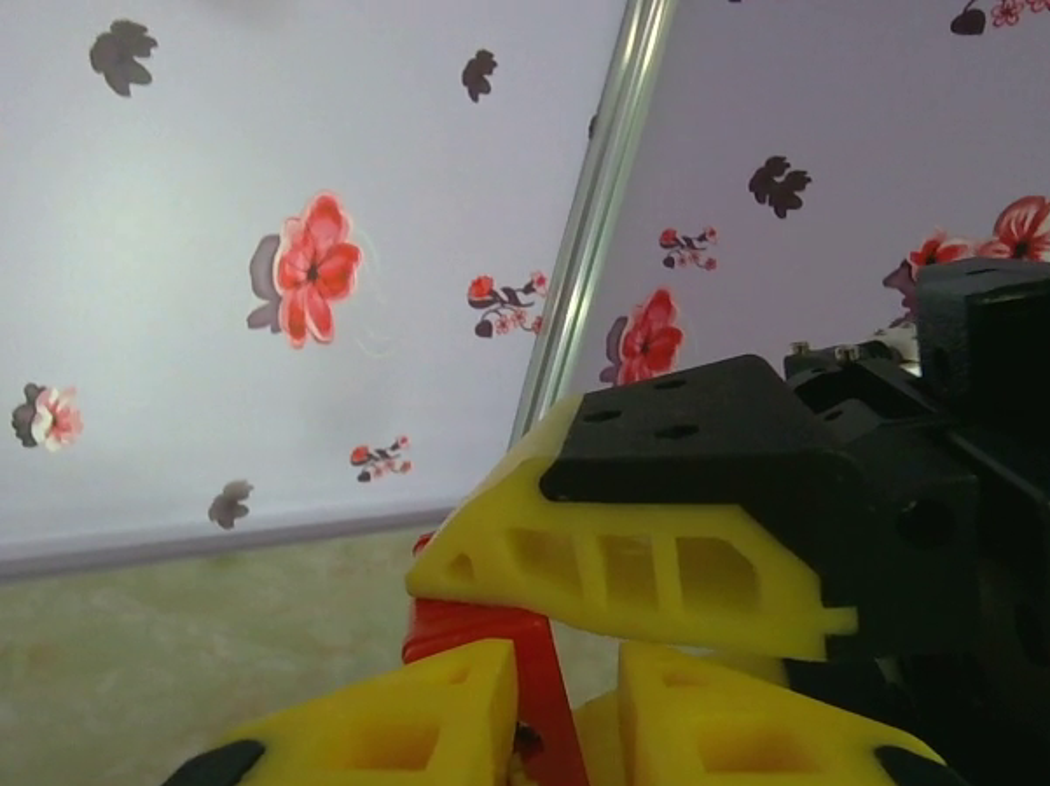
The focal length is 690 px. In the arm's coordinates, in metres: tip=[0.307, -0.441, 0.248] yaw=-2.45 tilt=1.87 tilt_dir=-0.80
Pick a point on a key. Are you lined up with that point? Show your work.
Key: at (525, 690)
Going straight down, the gripper lands at: (566, 633)
Error right in the picture ≈ -0.004 m
Error up in the picture ≈ -0.005 m
Picture right, in the arm's axes = (cos(yaw), sin(yaw)) = (cos(-2.45), sin(-2.45)) = (-0.770, -0.638)
Picture up, in the arm's axes = (-sin(yaw), cos(yaw)) = (0.638, -0.770)
Move = error right × picture right + error up × picture up = -0.004 × (-0.770, -0.638) + (-0.005) × (0.638, -0.770) = (0.000, 0.006) m
Target = tip + move = (0.307, -0.441) + (0.000, 0.006) = (0.307, -0.435) m
Distance to move = √(0.000² + 0.006²) = 0.006 m
Lined up (within 0.02 m)? 0.006 < 0.02, so yes
